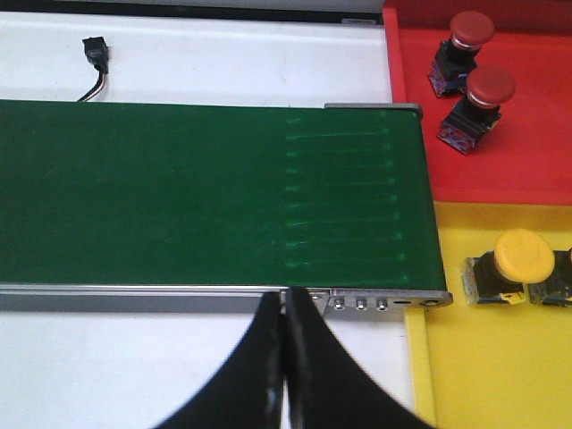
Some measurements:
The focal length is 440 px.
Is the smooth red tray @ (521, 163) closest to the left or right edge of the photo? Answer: Right
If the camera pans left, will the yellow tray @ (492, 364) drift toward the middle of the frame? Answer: No
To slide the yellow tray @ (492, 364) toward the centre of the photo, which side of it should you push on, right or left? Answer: Right
